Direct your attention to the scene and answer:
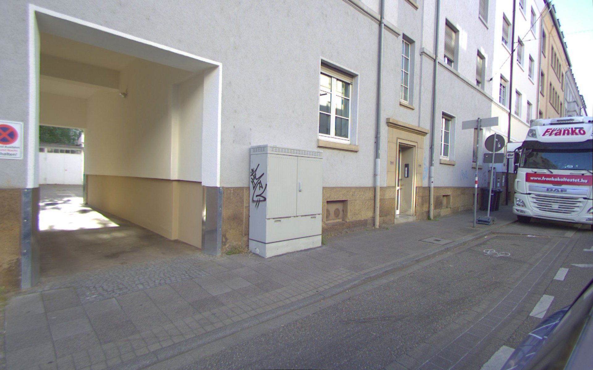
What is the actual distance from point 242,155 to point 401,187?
6645 millimetres

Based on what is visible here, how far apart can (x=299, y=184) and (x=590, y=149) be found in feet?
33.2

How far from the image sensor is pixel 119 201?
919 centimetres

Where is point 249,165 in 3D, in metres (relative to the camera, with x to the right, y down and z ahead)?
(-0.78, -0.29, 5.52)

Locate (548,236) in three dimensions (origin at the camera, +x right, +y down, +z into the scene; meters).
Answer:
(6.96, 1.44, 8.33)

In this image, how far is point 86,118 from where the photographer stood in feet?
40.7

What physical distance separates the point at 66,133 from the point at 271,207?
4215 centimetres

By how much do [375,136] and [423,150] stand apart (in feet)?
9.65

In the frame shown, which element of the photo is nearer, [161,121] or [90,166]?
[161,121]

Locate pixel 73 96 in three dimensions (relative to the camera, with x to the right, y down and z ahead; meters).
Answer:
(-8.68, -3.23, 12.13)

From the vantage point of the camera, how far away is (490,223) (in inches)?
385

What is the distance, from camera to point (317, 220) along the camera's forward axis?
5945 mm

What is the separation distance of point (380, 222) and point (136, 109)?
23.0ft

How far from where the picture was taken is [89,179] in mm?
12535

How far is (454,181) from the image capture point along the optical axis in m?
12.4

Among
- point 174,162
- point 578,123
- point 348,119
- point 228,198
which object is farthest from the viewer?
point 578,123

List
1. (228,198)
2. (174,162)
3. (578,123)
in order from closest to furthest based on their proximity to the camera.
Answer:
(228,198) < (174,162) < (578,123)

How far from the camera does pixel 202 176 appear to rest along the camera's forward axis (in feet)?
17.5

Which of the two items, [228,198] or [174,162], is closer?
[228,198]

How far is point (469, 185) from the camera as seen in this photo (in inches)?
532

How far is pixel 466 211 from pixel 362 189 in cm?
761

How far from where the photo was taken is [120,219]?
8335 millimetres

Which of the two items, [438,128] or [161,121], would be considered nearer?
[161,121]
